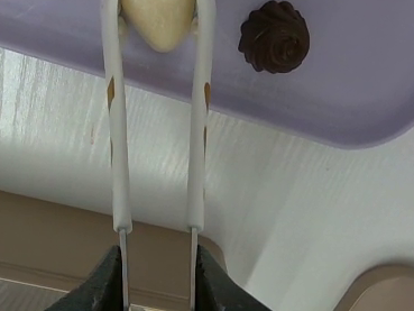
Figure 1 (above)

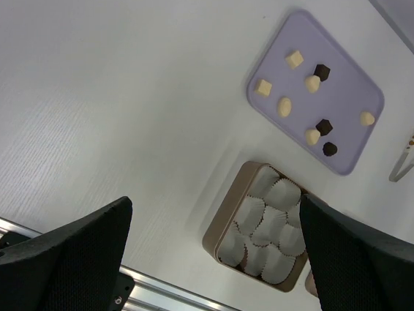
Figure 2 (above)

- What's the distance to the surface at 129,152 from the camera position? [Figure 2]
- The estimated depth of the surface at 129,152 from the camera is 452 millimeters.
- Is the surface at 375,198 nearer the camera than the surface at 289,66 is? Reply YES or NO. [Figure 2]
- NO.
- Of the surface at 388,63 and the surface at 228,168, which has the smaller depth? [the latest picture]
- Weighing the surface at 388,63 against the surface at 228,168 for camera distance, the nearer is the surface at 228,168.
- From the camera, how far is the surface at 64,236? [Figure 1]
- From where the picture was taken, the surface at 64,236 is about 202 millimeters away.
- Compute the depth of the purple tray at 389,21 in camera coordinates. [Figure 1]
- In camera coordinates, the purple tray at 389,21 has a depth of 201 millimeters.
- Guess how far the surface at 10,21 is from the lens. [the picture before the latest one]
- The estimated depth of the surface at 10,21 from the camera is 180 millimeters.
